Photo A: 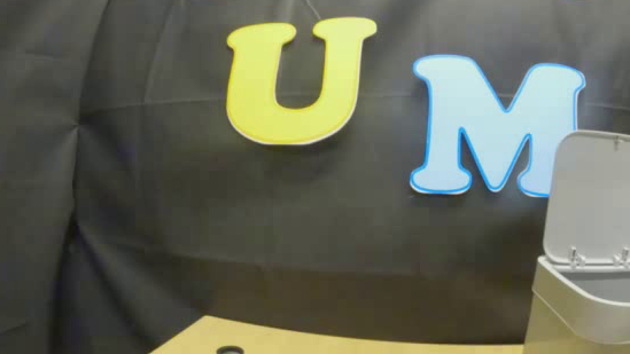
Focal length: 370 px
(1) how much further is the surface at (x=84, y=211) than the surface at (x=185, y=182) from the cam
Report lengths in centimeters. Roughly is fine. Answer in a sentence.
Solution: The surface at (x=84, y=211) sits 11 cm further back.
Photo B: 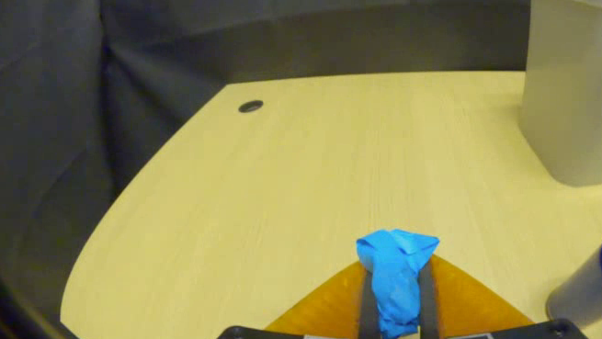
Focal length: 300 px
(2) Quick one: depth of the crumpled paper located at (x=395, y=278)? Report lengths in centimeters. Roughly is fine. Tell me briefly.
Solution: Roughly 11 cm.
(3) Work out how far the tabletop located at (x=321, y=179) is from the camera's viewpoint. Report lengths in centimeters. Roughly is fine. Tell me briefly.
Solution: Depth: 38 cm.
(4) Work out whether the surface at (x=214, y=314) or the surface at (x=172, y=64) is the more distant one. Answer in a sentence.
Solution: The surface at (x=172, y=64) is further away.
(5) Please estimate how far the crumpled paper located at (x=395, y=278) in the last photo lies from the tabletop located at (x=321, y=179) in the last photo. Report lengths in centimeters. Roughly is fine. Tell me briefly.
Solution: About 27 cm.
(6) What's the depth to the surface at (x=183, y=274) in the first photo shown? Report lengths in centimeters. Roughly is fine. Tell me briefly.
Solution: 60 cm.
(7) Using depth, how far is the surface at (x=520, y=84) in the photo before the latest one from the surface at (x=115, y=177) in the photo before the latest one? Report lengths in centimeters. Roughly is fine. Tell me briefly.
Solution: Looks like 73 cm.
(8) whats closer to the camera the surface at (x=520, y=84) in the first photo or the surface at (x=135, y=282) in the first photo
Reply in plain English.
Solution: The surface at (x=520, y=84) in the first photo, by the look of it.
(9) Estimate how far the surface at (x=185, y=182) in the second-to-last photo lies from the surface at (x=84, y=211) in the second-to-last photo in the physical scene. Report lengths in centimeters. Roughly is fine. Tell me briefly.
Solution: Roughly 32 cm in a straight line.
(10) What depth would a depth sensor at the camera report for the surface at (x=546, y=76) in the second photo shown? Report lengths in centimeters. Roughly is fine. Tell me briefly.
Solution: Looks like 24 cm.
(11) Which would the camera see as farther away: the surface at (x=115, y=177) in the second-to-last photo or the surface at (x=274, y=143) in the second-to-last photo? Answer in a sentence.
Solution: The surface at (x=115, y=177) in the second-to-last photo is the farther one.
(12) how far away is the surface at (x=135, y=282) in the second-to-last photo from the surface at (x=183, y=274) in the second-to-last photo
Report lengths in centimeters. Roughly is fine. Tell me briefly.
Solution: Looks like 14 cm.
